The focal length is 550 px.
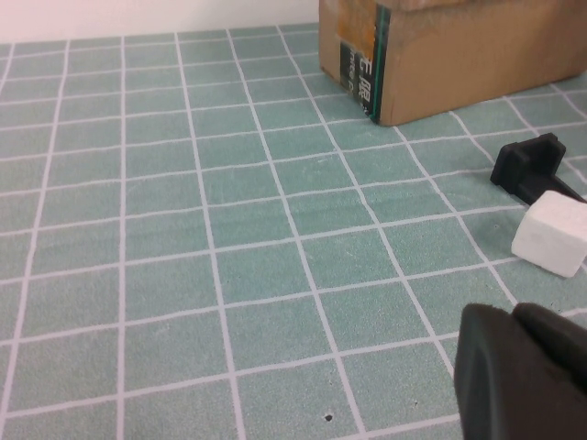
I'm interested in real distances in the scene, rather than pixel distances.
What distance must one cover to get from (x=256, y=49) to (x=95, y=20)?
0.149 m

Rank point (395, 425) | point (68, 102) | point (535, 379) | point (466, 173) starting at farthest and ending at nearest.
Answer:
point (68, 102) → point (466, 173) → point (395, 425) → point (535, 379)

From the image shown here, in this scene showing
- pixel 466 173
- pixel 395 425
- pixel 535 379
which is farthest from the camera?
pixel 466 173

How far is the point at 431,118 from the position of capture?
1.352 feet

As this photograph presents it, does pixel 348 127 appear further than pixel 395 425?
Yes

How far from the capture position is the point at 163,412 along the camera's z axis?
0.236 meters

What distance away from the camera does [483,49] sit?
15.48 inches

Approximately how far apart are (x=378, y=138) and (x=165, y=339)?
21.3cm

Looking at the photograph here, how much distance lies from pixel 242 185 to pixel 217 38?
226 mm

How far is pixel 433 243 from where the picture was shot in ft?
1.032

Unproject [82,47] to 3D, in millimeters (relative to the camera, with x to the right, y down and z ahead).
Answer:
(-186, -165, 501)

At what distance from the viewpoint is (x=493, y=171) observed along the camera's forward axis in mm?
354

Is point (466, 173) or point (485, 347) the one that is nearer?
point (485, 347)

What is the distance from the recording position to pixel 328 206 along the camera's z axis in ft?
1.107

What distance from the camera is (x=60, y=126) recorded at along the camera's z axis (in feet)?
1.321

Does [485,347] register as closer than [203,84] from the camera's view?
Yes

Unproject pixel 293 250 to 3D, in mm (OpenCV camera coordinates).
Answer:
(2, 10, 309)

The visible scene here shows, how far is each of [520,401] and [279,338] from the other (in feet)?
0.647

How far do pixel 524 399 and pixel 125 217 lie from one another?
28.7cm

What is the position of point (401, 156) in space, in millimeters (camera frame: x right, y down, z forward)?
(75, -52, 377)

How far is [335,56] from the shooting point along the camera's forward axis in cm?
43.6

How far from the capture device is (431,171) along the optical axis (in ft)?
1.195

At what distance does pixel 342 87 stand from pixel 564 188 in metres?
0.189
